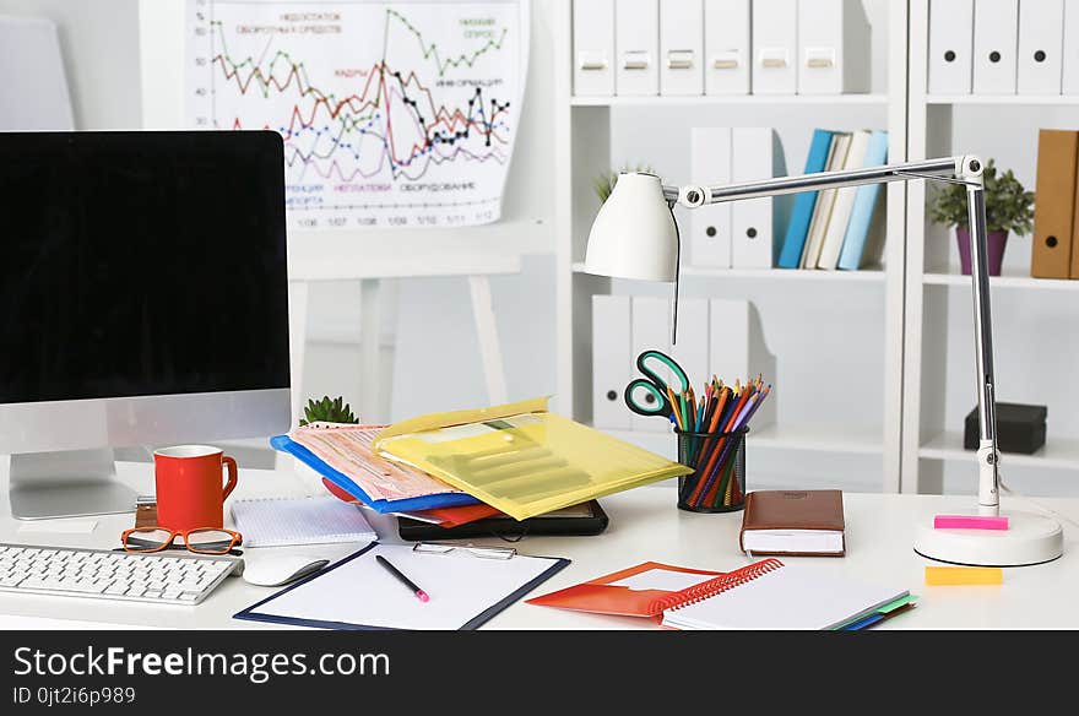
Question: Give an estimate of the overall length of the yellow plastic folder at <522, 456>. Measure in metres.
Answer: 0.41

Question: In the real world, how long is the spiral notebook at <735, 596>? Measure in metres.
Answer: 0.43

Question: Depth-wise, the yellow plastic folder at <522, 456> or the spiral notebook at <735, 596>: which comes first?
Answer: spiral notebook

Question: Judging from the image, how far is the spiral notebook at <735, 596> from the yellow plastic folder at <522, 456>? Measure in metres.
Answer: 0.46

